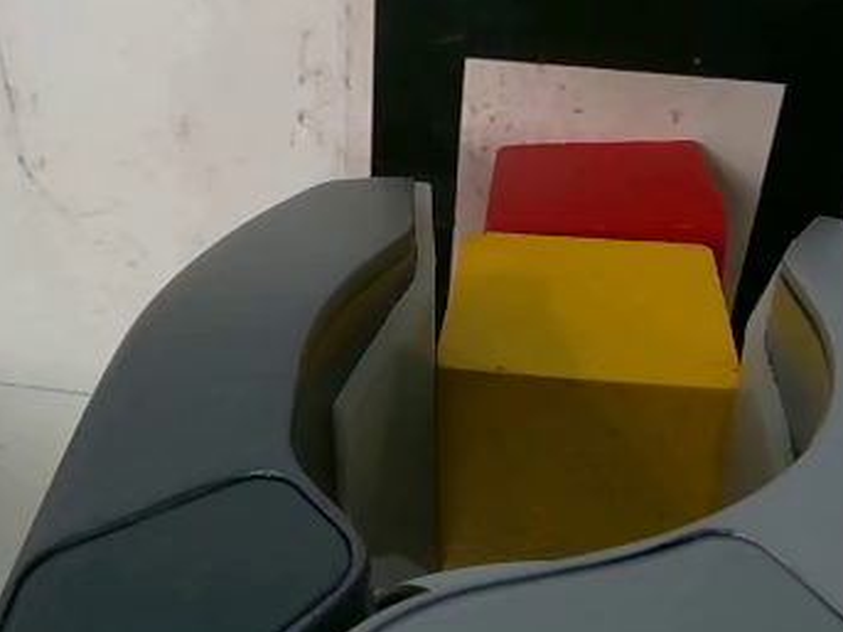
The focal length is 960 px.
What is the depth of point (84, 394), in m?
0.240
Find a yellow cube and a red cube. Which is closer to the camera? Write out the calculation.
Yellow cube: pixel (546, 414), depth ≈ 11.6 cm
Red cube: pixel (551, 188), depth ≈ 16.7 cm
Compare the depths: 11.6 < 16.7
Closer: yellow cube
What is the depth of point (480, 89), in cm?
18.7
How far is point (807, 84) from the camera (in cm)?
17.8
